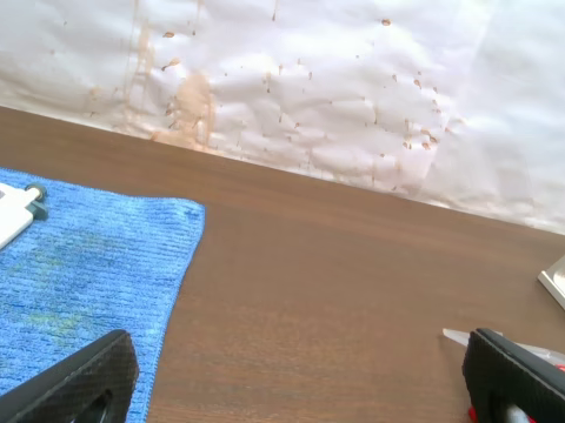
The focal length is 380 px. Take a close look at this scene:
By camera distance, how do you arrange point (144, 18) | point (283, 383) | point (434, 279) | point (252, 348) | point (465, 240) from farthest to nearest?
point (465, 240) → point (144, 18) → point (434, 279) → point (252, 348) → point (283, 383)

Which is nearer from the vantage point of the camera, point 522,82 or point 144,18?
point 144,18

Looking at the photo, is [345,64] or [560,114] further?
[560,114]

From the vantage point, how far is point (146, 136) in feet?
1.962

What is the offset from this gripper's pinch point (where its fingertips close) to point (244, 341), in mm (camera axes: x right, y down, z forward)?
(-33, 69, 211)

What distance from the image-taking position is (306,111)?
0.580m

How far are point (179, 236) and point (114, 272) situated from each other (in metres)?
0.079

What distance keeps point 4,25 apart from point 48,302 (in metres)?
0.452

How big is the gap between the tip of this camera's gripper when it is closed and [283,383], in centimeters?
20.8

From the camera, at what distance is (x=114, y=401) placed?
0.091 m

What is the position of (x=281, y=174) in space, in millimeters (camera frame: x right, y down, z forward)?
(0, -58, 601)

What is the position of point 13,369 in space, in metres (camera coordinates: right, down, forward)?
(-0.171, 0.101, 0.243)

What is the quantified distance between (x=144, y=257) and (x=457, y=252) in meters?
0.408

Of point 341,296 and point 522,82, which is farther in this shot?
point 522,82

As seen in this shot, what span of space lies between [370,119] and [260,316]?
1.234ft

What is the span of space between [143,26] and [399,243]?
0.461 m

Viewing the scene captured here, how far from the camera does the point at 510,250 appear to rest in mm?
568

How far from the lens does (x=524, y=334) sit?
1.325 feet

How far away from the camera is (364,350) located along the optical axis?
0.330 m

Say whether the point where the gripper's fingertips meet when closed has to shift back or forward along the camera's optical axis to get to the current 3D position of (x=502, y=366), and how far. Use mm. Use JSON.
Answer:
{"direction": "back", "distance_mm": 21}

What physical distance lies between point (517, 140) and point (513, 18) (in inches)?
7.24

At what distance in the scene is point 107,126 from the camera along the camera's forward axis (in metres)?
0.591

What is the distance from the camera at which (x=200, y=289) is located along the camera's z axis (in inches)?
13.61

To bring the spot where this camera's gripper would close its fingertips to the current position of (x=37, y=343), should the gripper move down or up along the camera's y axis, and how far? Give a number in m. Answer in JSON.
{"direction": "down", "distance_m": 0.054}

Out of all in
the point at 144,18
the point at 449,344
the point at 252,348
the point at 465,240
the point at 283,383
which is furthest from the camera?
the point at 465,240

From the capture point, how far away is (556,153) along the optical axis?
0.614 m

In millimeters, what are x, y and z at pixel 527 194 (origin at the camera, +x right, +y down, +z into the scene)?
(425, -29, 646)
